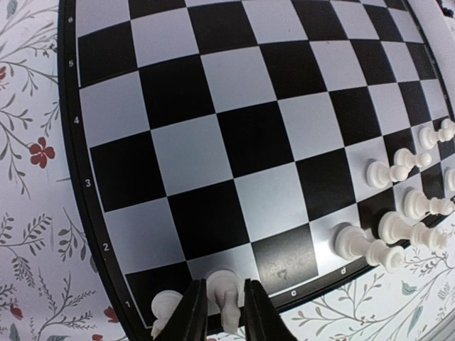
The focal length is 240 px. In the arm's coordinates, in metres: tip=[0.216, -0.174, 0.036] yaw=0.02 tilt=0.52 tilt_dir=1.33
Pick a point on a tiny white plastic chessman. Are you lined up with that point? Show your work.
Tiny white plastic chessman: at (225, 284)
Going straight down, the gripper lands at: (226, 289)
Offset right in the image ≈ 0.001 m
Offset up in the image ≈ -0.001 m
Image right, in the arm's axes = (cos(yaw), sin(yaw)) = (cos(0.02), sin(0.02)) = (1.000, 0.020)
Image up, in the arm's axes = (-sin(yaw), cos(yaw)) = (-0.020, 1.000)
Move = offset right * image right + offset up * image up = 0.001 * (1.000, 0.020) + (-0.001) * (-0.020, 1.000) = (0.001, -0.001) m
Target = tip + move = (0.216, -0.174) + (0.001, -0.001) = (0.217, -0.175) m
Distance to move = sqrt(0.001^2 + (-0.001)^2) = 0.001 m
Lined up (within 0.02 m)? 0.001 < 0.02, so yes
